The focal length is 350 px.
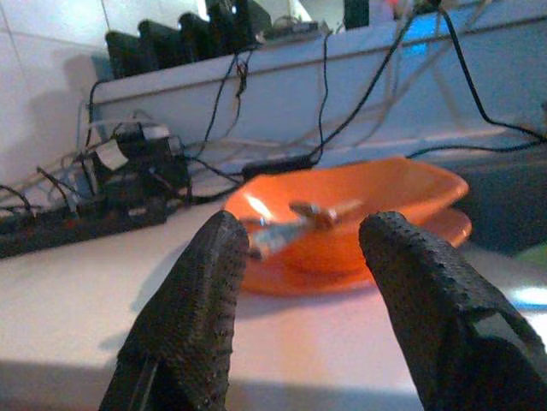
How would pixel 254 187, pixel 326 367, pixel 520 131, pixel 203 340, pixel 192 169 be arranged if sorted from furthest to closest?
1. pixel 192 169
2. pixel 520 131
3. pixel 254 187
4. pixel 326 367
5. pixel 203 340

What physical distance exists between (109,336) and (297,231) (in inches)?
6.78

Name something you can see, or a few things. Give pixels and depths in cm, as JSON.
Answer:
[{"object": "bowl", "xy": [367, 197], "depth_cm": 34.8}]

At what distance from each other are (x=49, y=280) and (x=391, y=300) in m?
0.41

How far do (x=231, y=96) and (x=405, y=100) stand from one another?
330mm

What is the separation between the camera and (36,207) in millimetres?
545

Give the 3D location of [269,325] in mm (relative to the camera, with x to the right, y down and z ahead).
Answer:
(-5, 82, 241)

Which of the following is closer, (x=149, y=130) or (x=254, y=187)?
(x=254, y=187)

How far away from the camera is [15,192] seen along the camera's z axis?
567 mm

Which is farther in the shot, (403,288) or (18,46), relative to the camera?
(18,46)

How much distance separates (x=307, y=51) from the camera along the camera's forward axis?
0.61 m

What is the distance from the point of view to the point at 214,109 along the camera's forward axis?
70.5cm

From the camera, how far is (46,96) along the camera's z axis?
0.69m

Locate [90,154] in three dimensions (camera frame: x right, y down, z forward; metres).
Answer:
(-0.343, -0.096, 0.634)

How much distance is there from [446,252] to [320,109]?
0.60 metres

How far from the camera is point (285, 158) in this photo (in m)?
0.67

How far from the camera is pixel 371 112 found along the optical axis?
63.7cm

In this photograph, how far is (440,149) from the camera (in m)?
0.62
